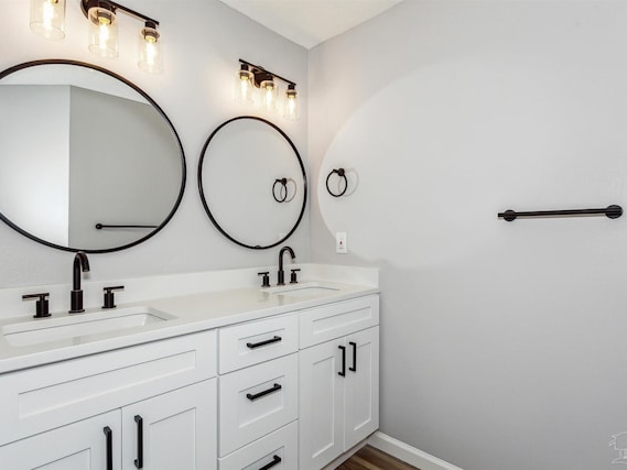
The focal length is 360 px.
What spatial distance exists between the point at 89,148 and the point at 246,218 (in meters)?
0.83

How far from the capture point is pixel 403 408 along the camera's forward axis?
191cm

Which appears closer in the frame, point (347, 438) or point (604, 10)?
point (604, 10)

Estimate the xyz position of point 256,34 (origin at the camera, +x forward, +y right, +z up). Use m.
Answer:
(2.13, -0.33, 1.17)

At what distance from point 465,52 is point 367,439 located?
6.81 ft

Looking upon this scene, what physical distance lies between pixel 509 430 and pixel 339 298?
92 cm

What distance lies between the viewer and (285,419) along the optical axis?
1.50 meters

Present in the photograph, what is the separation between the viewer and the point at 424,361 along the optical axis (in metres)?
1.84

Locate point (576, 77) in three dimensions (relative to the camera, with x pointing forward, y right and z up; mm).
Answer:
(1400, 1025, 613)

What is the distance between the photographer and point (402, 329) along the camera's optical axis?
193 centimetres

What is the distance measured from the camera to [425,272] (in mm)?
1841

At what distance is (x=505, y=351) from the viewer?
1581mm

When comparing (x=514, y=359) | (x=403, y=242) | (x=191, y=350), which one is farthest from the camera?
(x=403, y=242)

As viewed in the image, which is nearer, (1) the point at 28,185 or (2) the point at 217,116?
(1) the point at 28,185

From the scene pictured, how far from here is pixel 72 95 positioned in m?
1.45

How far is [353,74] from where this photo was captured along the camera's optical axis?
2.18 metres

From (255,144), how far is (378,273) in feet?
3.38

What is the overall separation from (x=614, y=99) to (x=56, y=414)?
2047 millimetres

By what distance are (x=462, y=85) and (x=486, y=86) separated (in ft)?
0.38

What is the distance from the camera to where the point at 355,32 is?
2164 mm

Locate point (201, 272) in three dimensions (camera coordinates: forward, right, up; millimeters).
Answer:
(1840, -565, -188)

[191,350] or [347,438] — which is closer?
[191,350]

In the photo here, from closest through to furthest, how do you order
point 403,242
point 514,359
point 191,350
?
point 191,350 → point 514,359 → point 403,242
